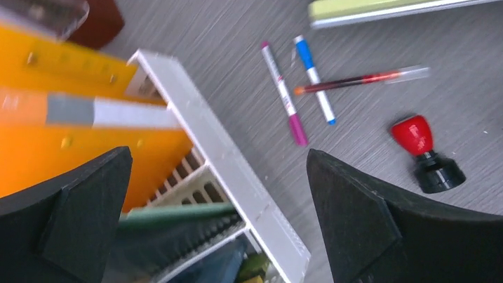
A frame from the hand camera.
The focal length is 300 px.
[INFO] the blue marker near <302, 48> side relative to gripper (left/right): right
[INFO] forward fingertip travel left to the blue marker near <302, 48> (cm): 21.5
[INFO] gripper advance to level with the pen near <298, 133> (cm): 14.2
